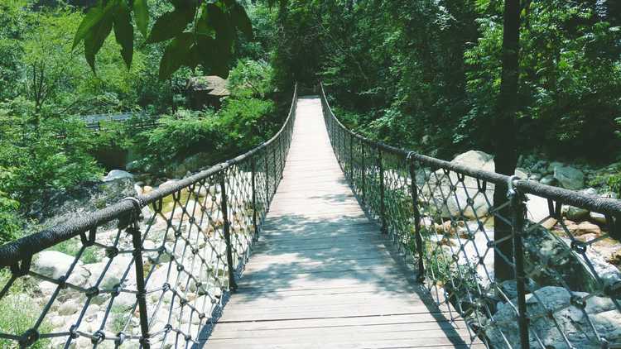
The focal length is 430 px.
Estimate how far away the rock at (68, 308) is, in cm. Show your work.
Opposite edges: (58, 312), (78, 303)
Physical size ≈ 29.4 cm
Size in the image = sqrt((78 - 58)^2 + (312 - 303)^2) = 22 px
Distance from the camera = focal length * physical size / size in the image = 430 * 29.4 / 22 = 574.6 cm
